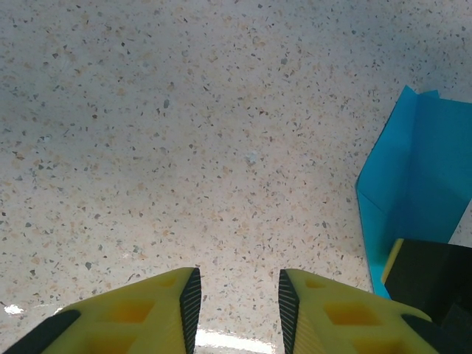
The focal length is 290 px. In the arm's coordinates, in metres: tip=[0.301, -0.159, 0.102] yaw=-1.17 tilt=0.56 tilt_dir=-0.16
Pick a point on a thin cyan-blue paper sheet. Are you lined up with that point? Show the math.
Thin cyan-blue paper sheet: at (415, 181)
Going straight down, the gripper lands at: (193, 229)
Offset right in the picture: about 0.172 m
Offset up in the picture: about 0.030 m
Picture right, in the arm's axes = (cos(yaw), sin(yaw)) = (cos(-1.17), sin(-1.17)) = (0.390, -0.921)
Picture up, in the arm's axes = (-sin(yaw), cos(yaw)) = (0.921, 0.390)
Move = offset right * picture right + offset up * picture up = 0.172 * (0.390, -0.921) + 0.030 * (0.921, 0.390) = (0.095, -0.147) m
Goal = tip + move = (0.301, -0.159) + (0.095, -0.147) = (0.396, -0.306) m
Distance to move = sqrt(0.095^2 + (-0.147)^2) = 0.175 m
Lined up (within 0.02 m)? 0.175 >= 0.02, so no
